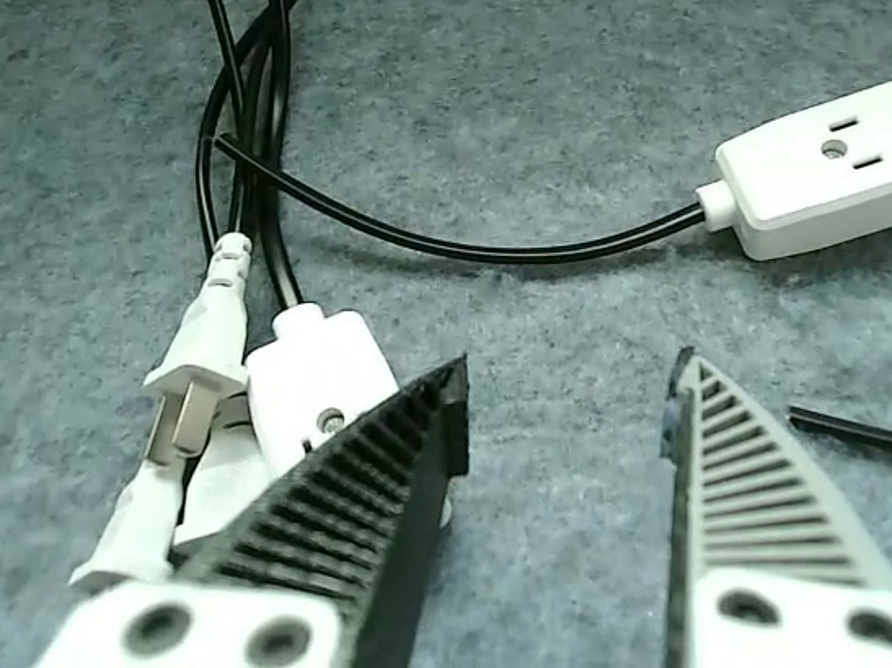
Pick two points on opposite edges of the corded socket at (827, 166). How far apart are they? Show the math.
Real size ≈ 3.2 cm
Edge pixels: (809, 109), (850, 238)
Size in the image = sqrt((850 - 809)^2 + (238 - 109)^2) = 135 px
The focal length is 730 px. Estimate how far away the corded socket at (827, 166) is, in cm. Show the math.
Distance from the camera = focal length * real size / size in the image = 730 * 3.2 / 135 = 17.3 cm
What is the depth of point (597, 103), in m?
0.21
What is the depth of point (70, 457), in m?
0.17
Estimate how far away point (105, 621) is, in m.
0.07
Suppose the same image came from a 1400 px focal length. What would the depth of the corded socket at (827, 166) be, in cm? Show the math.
Distance from the camera = focal length * real size / size in the image = 1400 * 3.2 / 135 = 33.2 cm
